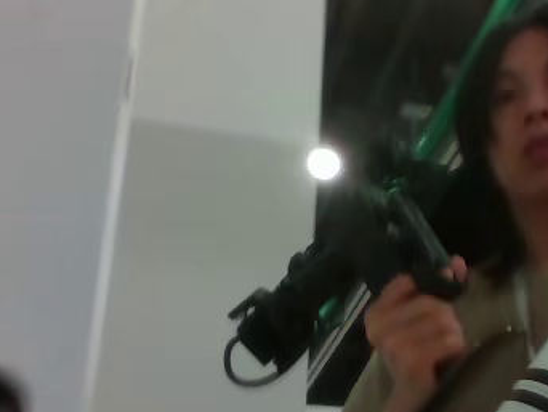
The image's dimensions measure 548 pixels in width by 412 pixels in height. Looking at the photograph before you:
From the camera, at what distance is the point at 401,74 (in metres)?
5.641

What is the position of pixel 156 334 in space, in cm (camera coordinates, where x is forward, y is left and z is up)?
(190.7, 22.8, -24.9)

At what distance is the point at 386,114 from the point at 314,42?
3.738 meters

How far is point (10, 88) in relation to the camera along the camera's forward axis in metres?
0.835

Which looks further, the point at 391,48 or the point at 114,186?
the point at 391,48

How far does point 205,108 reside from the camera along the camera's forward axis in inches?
86.22

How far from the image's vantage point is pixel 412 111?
5880 millimetres

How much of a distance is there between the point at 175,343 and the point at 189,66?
0.671 m

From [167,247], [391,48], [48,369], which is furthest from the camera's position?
[391,48]

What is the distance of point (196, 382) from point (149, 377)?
3.42 inches

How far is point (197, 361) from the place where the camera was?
188.7 centimetres

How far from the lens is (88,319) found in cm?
74.3

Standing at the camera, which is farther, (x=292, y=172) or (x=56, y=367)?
(x=292, y=172)

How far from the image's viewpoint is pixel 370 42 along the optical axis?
551.9cm

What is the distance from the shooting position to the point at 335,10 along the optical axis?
5414 mm

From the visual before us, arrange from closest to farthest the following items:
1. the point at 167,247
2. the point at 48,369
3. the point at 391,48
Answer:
the point at 48,369 < the point at 167,247 < the point at 391,48

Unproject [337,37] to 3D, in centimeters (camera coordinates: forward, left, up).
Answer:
(558.8, -36.0, 94.9)

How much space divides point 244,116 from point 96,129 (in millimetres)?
1375

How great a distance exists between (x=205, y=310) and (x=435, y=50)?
3.725 meters

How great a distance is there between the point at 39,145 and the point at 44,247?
0.304ft

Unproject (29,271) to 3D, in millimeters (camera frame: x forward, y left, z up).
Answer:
(757, 183, -50)

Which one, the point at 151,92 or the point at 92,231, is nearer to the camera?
the point at 92,231

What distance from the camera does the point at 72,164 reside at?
80.9 centimetres
